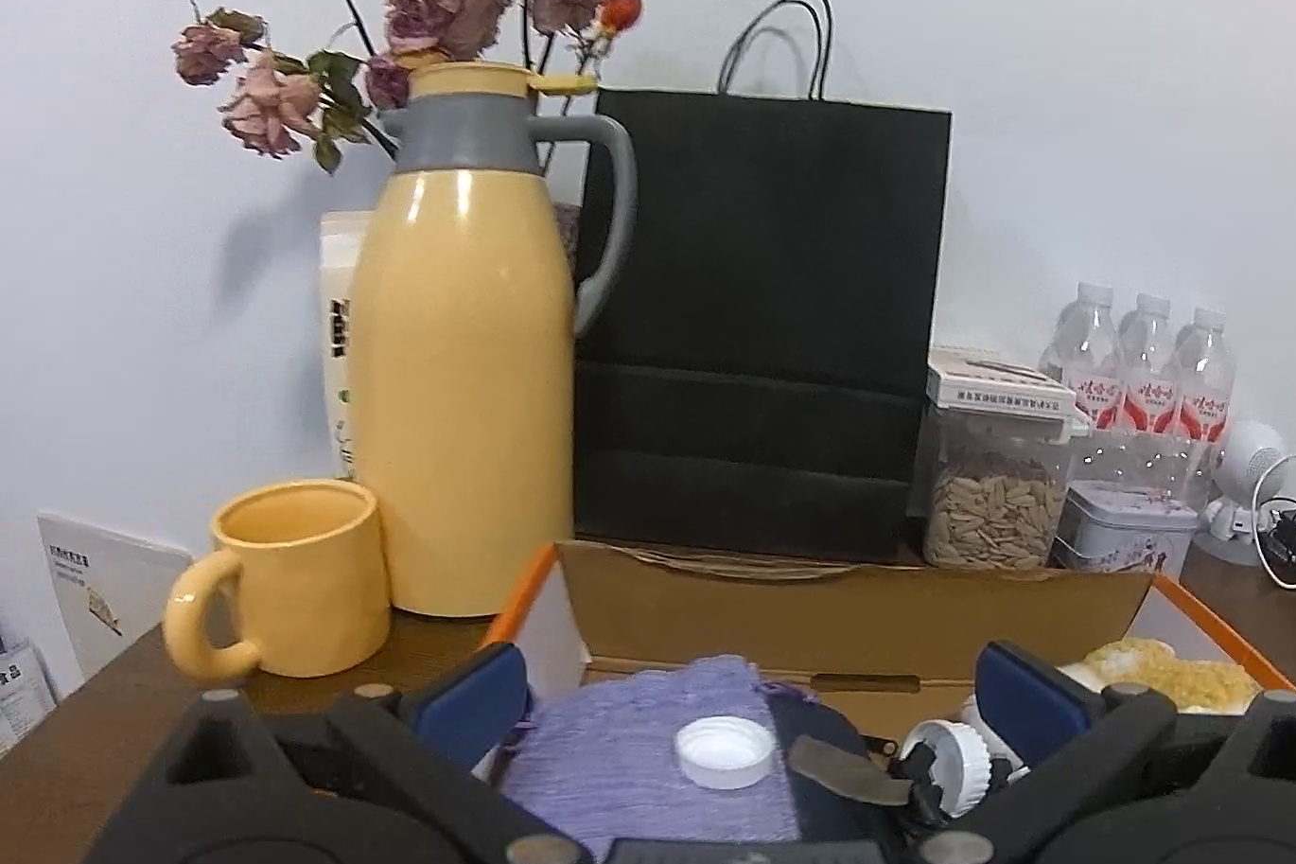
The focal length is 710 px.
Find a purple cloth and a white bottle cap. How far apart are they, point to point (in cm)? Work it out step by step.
Purple cloth: pixel (643, 759), depth ≈ 21.1 cm
White bottle cap: pixel (723, 751), depth ≈ 20.5 cm
Gap in the image plane ≈ 2.6 cm
Depth gap = 21.1 - 20.5 = 0.6 cm
Total distance = sqrt(gap in the image plane^2 + depth gap^2) = sqrt(2.6^2 + 0.6^2) = 2.7 cm
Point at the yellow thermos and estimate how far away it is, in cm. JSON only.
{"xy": [464, 370], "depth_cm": 34.7}
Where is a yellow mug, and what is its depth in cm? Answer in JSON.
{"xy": [292, 580], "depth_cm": 28.6}
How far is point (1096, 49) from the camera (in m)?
0.501
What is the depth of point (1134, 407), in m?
0.545
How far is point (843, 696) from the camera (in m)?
0.347
